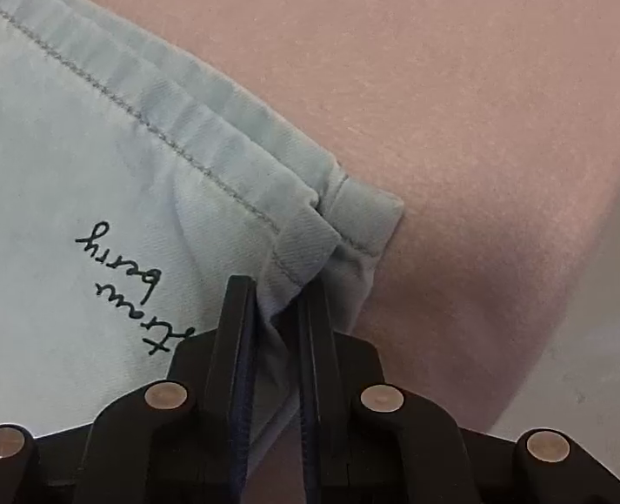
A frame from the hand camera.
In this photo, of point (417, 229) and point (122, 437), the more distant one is point (417, 229).
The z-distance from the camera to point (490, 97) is 0.129 m.
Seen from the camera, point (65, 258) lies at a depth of 0.122 m.
